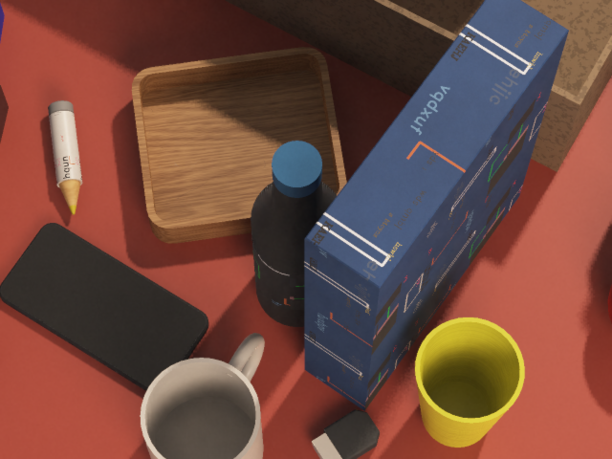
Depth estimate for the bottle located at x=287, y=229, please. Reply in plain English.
The distance between the lens and the bottle located at x=287, y=229 is 3.8 feet.
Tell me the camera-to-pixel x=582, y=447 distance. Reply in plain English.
Measured from the camera, pixel x=582, y=447 is 4.2 feet away.
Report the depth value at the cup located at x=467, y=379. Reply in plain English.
From where the picture was taken, the cup located at x=467, y=379 is about 4.2 feet away.
